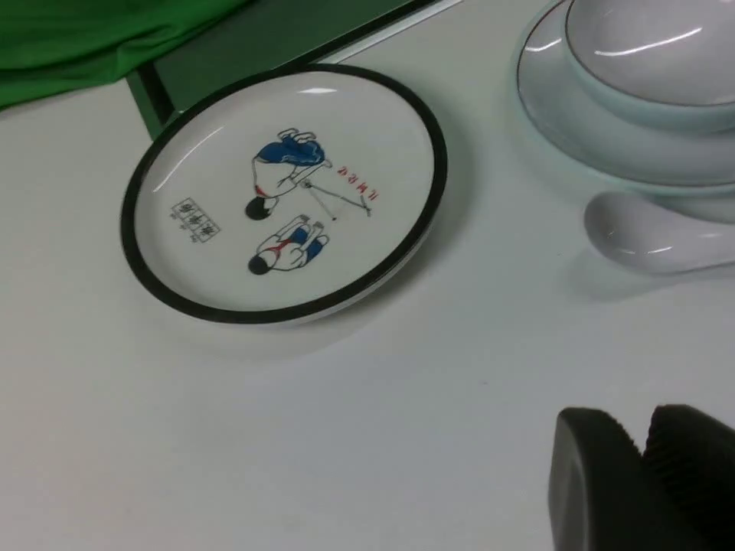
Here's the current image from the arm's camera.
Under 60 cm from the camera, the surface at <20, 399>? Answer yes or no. Yes
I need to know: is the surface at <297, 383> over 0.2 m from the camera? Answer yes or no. Yes
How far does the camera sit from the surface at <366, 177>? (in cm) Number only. 40.2
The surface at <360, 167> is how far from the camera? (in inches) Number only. 16.0
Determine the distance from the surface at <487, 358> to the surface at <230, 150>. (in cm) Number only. 21.2
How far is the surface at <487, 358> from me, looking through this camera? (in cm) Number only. 33.2
